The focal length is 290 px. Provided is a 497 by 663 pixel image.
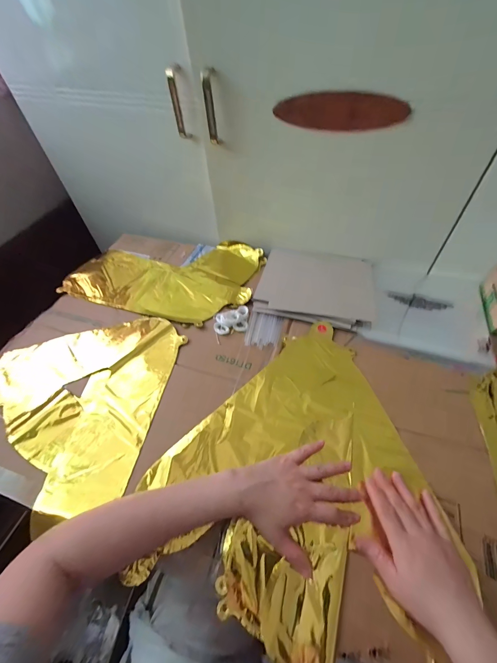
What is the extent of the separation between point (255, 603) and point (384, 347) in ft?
1.30

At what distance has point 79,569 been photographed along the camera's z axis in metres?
0.28

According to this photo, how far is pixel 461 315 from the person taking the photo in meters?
0.59

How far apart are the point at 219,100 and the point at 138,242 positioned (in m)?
0.42

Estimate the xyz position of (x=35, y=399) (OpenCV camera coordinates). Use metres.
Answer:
(-0.363, 0.116, 0.493)

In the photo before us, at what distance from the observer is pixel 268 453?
0.41 meters

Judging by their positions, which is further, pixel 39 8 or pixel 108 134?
pixel 39 8

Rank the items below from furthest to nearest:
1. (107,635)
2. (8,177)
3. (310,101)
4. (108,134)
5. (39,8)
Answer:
1. (39,8)
2. (108,134)
3. (8,177)
4. (107,635)
5. (310,101)

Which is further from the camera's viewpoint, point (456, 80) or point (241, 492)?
point (456, 80)

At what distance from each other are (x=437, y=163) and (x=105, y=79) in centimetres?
135.9

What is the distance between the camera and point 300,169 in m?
0.62

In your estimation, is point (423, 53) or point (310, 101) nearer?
point (310, 101)

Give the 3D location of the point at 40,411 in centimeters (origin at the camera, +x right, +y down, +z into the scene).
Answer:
(-33.0, 12.7, 45.9)

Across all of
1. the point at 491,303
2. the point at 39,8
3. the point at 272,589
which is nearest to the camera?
the point at 272,589

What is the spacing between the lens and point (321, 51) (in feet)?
1.83

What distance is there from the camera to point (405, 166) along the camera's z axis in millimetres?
615

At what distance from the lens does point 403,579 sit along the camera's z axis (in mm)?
297

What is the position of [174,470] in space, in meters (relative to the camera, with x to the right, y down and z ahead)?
(-0.101, 0.190, 0.395)

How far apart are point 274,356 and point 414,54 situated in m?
0.63

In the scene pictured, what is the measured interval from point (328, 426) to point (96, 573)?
315 mm

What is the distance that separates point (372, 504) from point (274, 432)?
0.15 meters

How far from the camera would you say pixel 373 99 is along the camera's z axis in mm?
427

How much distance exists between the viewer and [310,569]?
32.7 centimetres
